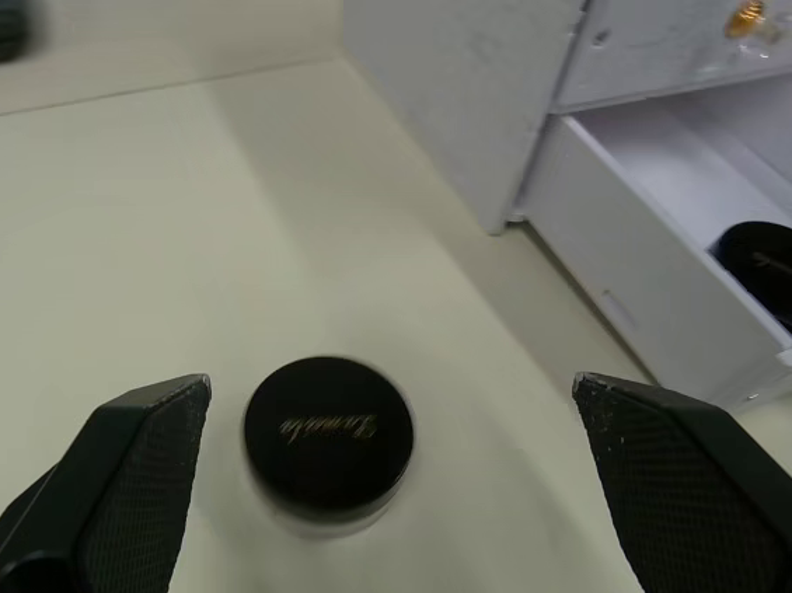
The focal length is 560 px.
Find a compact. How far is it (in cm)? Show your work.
Location: (330, 435)
Edges: (246, 440), (412, 440)
Span in pixels = 412 - 246 = 166 px
Real span ≈ 4.9 cm
Distance = focal length · real span / span in pixels = 560 · 4.9 / 166 = 16.5 cm
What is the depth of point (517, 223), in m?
0.261
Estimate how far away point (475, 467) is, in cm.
18.2
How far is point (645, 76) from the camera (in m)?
0.206
